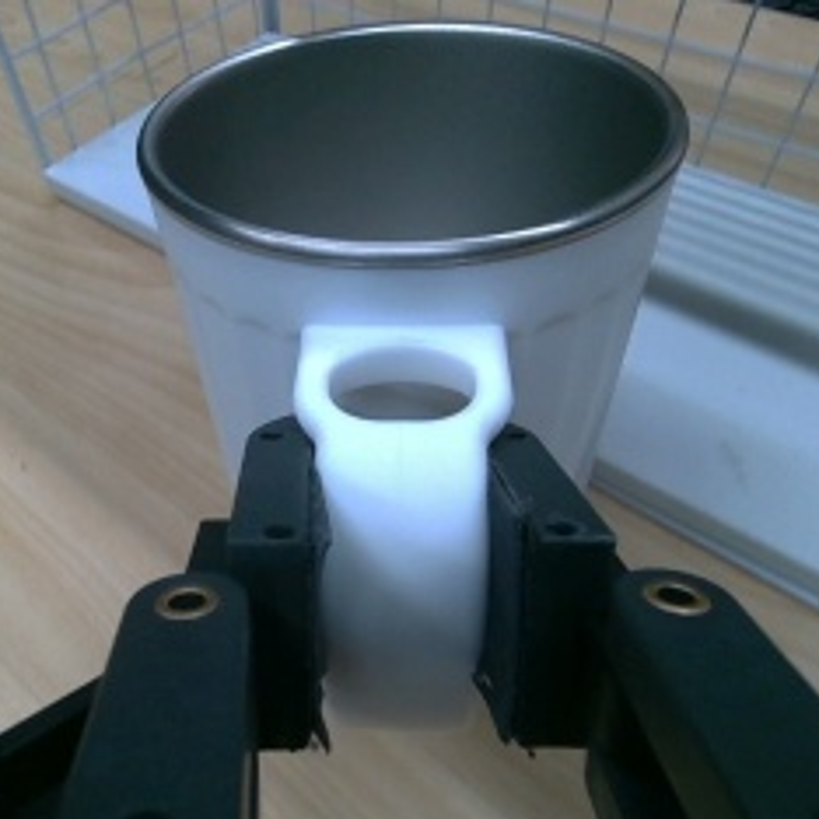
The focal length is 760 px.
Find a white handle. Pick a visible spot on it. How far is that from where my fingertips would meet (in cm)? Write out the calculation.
Where the fingertips would meet: pixel (384, 463), depth ≈ 11.2 cm
White handle: pixel (400, 386), depth ≈ 10.6 cm
Ahead = object depth - fingertip depth = 10.6 - 11.2 = -0.6 cm
Right of the fingertips ≈ 0.2 cm
Down from the fingertips ≈ -1.1 cm
Distance = sqrt(ahead^2 + right^2 + down^2) = sqrt((-0.6)^2 + 0.2^2 + (-1.1)^2) = 1.3 cm
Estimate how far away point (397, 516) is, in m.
0.08
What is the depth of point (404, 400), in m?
0.11
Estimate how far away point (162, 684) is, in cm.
5.7
